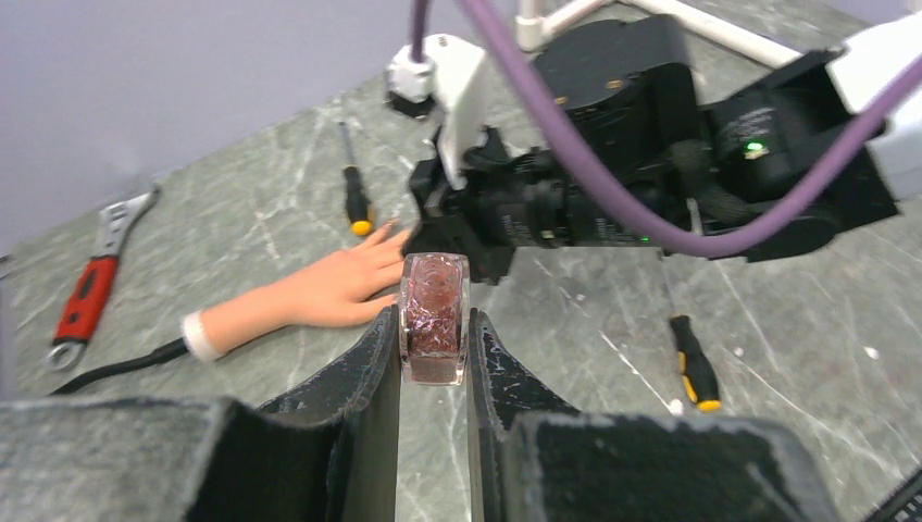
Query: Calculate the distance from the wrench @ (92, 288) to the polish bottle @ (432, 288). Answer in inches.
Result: Approximately 21.0 inches.
